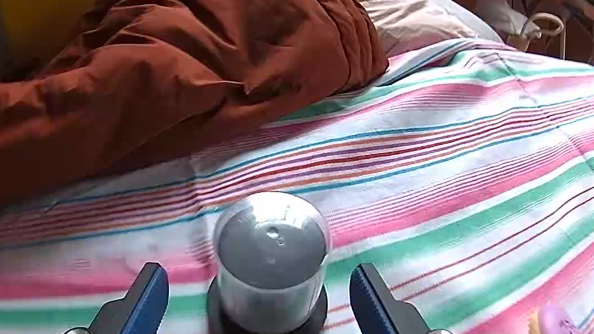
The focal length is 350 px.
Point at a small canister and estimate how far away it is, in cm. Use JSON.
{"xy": [270, 239], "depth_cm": 11.5}
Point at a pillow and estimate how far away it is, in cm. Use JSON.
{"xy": [405, 18], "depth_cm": 34.7}
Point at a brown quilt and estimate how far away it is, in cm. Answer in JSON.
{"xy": [236, 23], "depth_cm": 25.5}
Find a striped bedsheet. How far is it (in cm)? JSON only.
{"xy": [487, 173], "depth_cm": 20.6}
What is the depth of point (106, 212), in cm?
20.4
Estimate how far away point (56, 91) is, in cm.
18.5
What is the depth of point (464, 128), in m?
0.238
